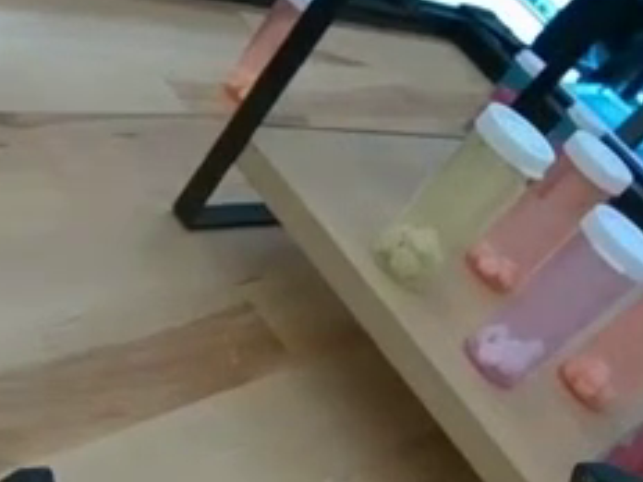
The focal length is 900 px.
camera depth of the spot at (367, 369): 13.4 inches.
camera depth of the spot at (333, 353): 13.2 inches.
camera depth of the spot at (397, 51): 25.7 inches.
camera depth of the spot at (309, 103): 19.1 inches.
